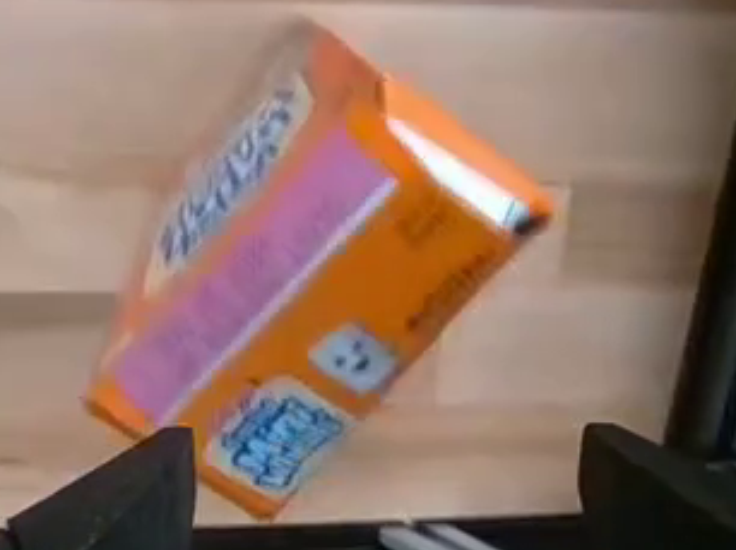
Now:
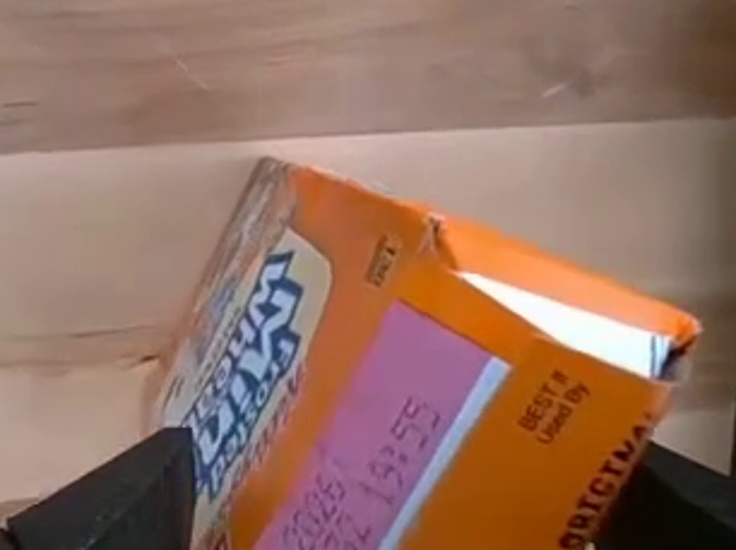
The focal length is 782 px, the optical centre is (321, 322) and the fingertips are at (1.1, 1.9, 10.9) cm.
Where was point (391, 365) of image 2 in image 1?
[328, 170]
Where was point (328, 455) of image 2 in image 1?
[271, 223]
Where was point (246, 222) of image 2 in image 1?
[272, 66]
